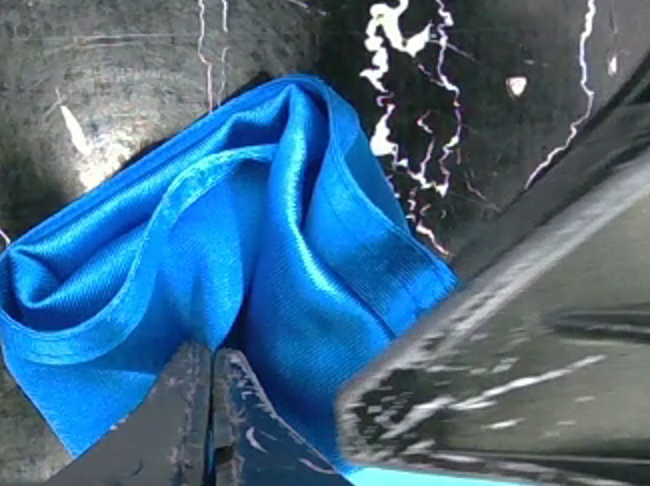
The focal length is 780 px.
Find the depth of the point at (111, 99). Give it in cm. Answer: Around 15.2 cm.
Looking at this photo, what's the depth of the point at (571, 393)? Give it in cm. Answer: Around 11.2 cm.
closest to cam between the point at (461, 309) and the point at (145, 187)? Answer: The point at (461, 309).
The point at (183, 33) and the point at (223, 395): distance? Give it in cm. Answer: Around 7.8 cm.
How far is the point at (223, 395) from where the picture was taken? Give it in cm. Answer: Around 11.4 cm.
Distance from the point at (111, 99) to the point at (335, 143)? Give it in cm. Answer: Around 4.5 cm.
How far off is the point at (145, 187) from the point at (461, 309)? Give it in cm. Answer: Around 6.8 cm.
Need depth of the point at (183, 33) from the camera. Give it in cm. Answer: Around 15.6 cm.
